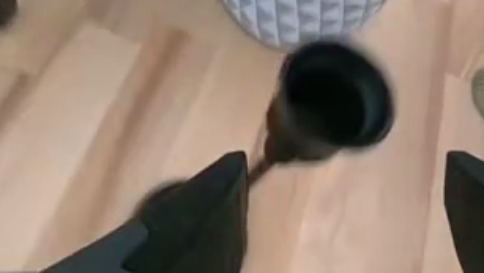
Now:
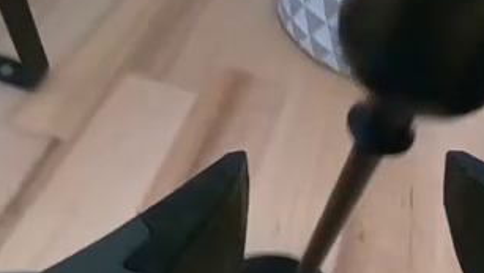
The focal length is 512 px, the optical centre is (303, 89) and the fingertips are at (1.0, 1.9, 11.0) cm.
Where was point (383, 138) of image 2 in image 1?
[282, 154]
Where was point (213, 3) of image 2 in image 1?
out of view
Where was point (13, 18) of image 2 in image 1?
out of view
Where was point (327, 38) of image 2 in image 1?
[253, 14]
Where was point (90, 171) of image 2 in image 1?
[53, 104]
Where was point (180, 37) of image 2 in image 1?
out of view
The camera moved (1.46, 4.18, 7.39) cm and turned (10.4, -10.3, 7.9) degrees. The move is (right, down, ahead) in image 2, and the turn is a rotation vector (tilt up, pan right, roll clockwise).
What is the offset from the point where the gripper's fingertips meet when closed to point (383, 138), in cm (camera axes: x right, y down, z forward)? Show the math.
Match in image 1: (282, 154)
Lens distortion: small
With the camera's turn undone = (282, 154) rotated by (-10.4, 10.3, -7.9) degrees = (392, 249)
Disparity in y = 249 - 138 = 111 px
Pixels from centre = 249 - 89 = 160 px
Depth = (focal length * move down - pixels from centre * move ahead) / disparity = (512 * 4.18 - 160 * 7.39) / 111 = (2140.16 - 1182.4) / 111 = 957.76 / 111 = 8.6 cm
Right of the camera = (x - centre x) * depth / focal length = (383 - 303) * 8.6 / 512 = 1.3 cm
Down from the camera = (y - centre y) * depth / focal length = (138 - 89) * 8.6 / 512 = 0.8 cm
From the fingertips = (right, down, depth) - fingertips = (1.3, 0.8, 8.6) - (1.0, 1.9, 11.0) = (0.3, -1.1, -2.4) cm
Between the fingers? maybe
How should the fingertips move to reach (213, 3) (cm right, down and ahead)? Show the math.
Match in image 1: out of view, so can't triangulate
Depth by eye ~ 32.4 cm
Right of the camera = (x - centre x) * depth / focal length = (213 - 303) * 32.4 / 512 = -5.7 cm
Down from the camera = (y - centre y) * depth / focal length = (3 - 89) * 32.4 / 512 = -5.4 cm
From the fingertips = (right, down, depth) - fingertips = (-5.7, -5.4, 32.4) - (1.0, 1.9, 11.0) = (-6.7, -7.3, 21.4) cm
Between the fingers? no
